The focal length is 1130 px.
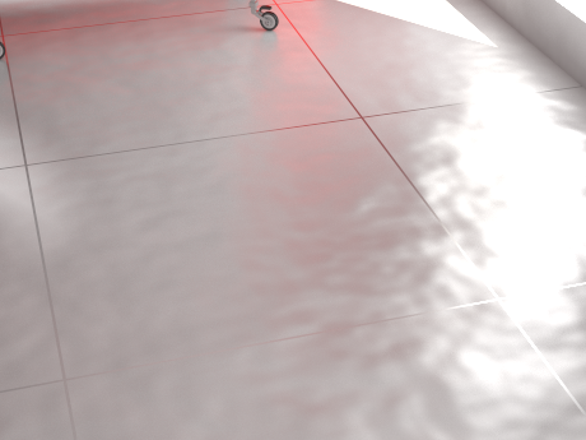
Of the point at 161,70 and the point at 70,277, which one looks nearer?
the point at 70,277

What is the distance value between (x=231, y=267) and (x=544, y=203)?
50.9 inches

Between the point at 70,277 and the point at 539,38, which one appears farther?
the point at 539,38

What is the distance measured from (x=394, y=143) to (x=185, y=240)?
114cm

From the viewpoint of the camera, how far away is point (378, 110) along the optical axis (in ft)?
17.1

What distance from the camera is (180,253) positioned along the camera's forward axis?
4215 mm

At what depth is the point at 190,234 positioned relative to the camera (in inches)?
170

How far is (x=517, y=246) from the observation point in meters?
4.20

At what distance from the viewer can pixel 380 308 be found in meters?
3.89

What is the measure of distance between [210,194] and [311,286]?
77cm

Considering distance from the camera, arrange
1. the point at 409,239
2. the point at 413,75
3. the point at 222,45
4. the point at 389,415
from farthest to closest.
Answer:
1. the point at 222,45
2. the point at 413,75
3. the point at 409,239
4. the point at 389,415

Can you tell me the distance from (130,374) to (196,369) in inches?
8.3

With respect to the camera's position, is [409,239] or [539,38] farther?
[539,38]

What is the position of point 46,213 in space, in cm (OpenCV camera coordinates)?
(-97, -2, 448)

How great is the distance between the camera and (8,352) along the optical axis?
3716mm

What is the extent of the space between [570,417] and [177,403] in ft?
3.94

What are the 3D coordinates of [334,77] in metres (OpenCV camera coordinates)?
(0.20, -0.69, 5.55)

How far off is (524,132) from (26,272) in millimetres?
2255

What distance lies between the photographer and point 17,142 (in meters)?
5.01

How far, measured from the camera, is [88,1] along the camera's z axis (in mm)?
6484

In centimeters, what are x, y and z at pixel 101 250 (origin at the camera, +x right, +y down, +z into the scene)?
(-72, 12, 424)

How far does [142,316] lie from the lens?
387 cm

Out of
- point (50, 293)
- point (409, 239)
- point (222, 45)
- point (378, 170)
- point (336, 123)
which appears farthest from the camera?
point (222, 45)
